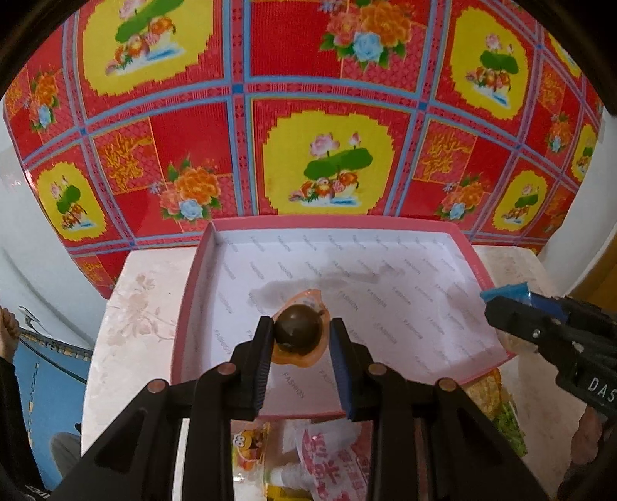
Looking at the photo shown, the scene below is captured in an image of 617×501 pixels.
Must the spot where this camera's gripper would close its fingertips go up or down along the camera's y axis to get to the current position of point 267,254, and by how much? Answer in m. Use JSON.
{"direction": "up", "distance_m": 0.043}

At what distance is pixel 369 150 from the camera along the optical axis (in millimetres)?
180

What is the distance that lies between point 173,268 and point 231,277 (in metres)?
0.067

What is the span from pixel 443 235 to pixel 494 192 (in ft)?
0.306

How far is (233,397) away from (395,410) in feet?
0.168

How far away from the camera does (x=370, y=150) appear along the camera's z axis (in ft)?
0.589

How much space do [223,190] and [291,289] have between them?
107 mm

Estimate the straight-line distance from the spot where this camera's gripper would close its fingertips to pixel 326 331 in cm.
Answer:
1.9

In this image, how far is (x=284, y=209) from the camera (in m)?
0.221

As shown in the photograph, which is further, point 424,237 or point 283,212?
point 424,237

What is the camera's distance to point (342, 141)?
172mm

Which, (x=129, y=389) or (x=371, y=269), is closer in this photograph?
(x=129, y=389)

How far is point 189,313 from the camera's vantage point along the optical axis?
0.534 feet

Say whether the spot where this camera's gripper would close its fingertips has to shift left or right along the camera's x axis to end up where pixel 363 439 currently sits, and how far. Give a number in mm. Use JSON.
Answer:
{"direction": "right", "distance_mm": 31}

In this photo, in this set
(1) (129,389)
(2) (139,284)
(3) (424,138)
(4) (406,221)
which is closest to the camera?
(1) (129,389)

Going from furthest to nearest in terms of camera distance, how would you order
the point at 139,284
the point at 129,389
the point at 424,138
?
the point at 139,284, the point at 424,138, the point at 129,389

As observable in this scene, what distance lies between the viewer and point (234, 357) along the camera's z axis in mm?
87

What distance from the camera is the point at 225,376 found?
0.234 ft

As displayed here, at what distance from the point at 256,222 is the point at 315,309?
13.2 cm

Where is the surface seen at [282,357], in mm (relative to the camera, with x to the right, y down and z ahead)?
(-8, 48, 113)

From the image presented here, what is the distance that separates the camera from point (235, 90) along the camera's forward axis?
0.132 metres

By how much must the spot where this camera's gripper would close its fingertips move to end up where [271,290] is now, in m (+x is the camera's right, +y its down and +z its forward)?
(-0.023, -0.011, 0.074)

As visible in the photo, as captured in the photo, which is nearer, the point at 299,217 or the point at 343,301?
the point at 343,301

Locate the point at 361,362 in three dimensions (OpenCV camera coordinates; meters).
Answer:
(0.024, 0.038, 0.083)

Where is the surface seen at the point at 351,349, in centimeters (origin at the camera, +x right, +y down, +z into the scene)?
(2.1, 3.5, 9.0)

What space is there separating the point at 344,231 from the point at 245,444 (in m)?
0.211

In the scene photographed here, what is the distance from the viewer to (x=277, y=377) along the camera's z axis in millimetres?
155
